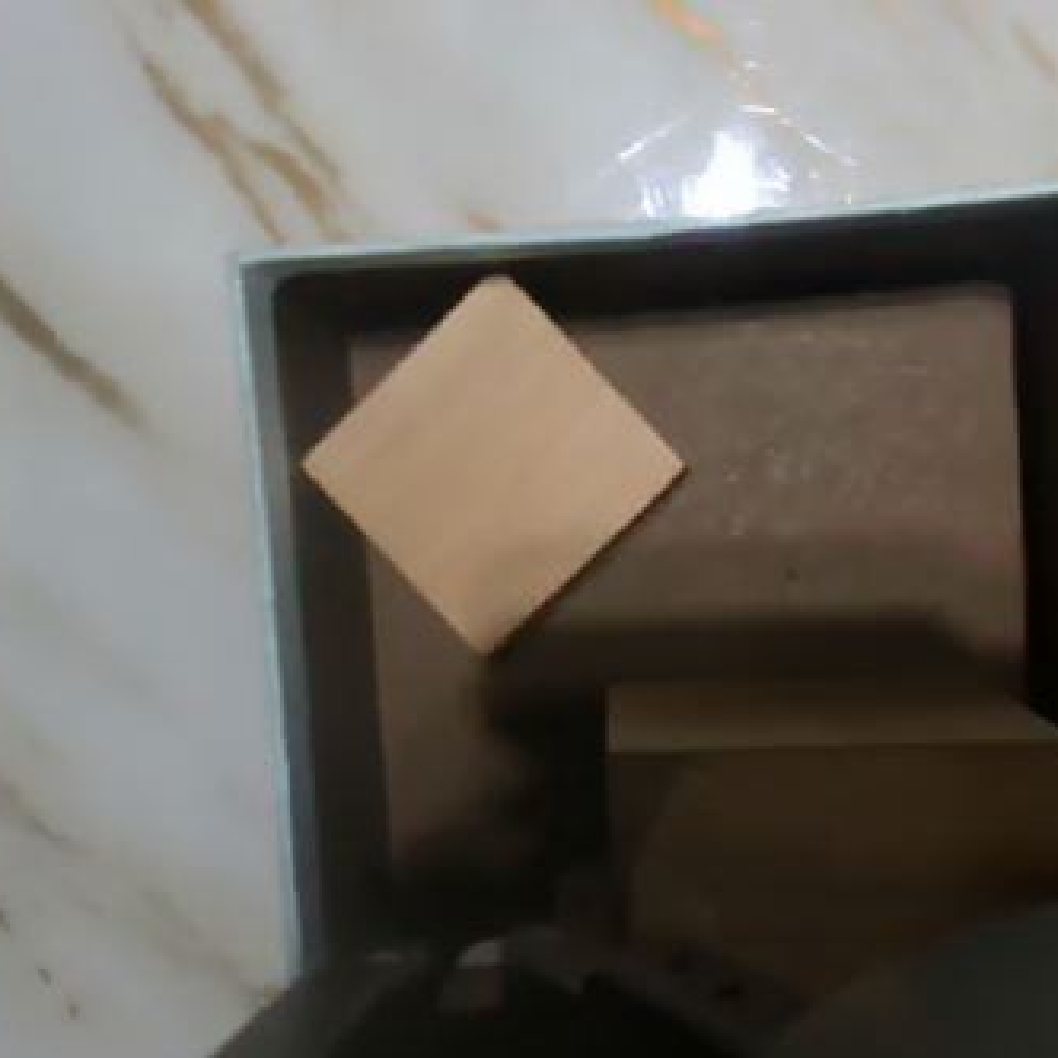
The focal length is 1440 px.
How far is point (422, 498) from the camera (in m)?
0.254
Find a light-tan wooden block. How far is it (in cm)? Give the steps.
Pixel: (495, 463)
Endpoints: (390, 557), (593, 367)
Apparent size = √((593 − 390)² + (557 − 367)²) = 278 px
Physical size ≈ 4.9 cm
Depth = focal length × physical size ÷ apparent size = 1440 × 4.9 ÷ 278 = 25.4 cm
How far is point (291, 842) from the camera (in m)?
0.241
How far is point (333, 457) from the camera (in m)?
0.255
